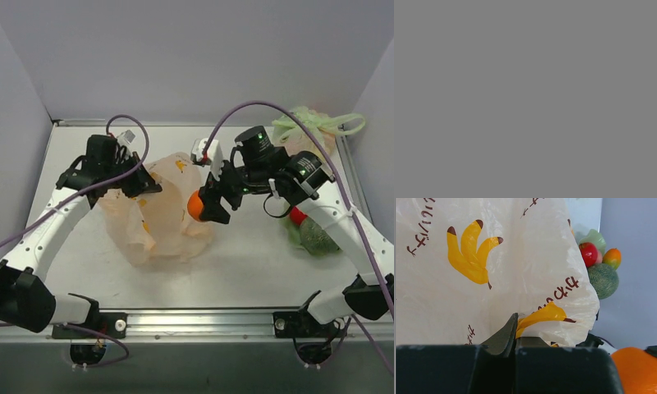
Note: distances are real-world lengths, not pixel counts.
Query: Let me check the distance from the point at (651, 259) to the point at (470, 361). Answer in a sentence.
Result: The estimated distance from the point at (470, 361) to the point at (651, 259) is 80 cm.
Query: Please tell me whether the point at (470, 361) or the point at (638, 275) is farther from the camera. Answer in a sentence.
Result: Given the point at (470, 361) and the point at (638, 275), the farther one from the lens is the point at (638, 275).
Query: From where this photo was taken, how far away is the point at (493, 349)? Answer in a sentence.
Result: The point at (493, 349) lies at roughly 7 cm from the camera.
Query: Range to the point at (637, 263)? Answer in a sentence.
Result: The camera is separated from the point at (637, 263) by 66 cm.
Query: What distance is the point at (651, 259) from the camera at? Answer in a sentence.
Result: The point at (651, 259) lies at roughly 63 cm from the camera.
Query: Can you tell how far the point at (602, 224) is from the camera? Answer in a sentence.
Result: As far as I can tell, the point at (602, 224) is 71 cm from the camera.
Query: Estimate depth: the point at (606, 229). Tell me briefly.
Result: The point at (606, 229) sits 71 cm from the camera.
